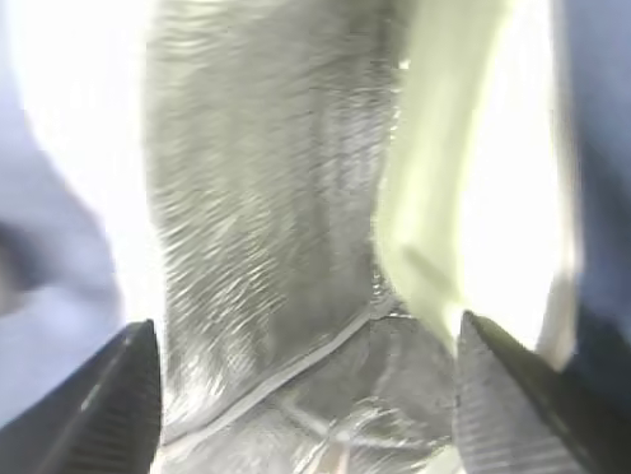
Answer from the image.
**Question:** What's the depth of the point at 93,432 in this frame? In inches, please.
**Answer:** 3.4 in

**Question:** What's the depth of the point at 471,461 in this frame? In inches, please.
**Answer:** 4.3 in

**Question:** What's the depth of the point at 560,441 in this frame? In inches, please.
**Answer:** 3.1 in

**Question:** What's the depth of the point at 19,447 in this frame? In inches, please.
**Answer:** 3.0 in

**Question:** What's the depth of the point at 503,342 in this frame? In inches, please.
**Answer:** 4.1 in

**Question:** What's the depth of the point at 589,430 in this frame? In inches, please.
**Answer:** 3.1 in

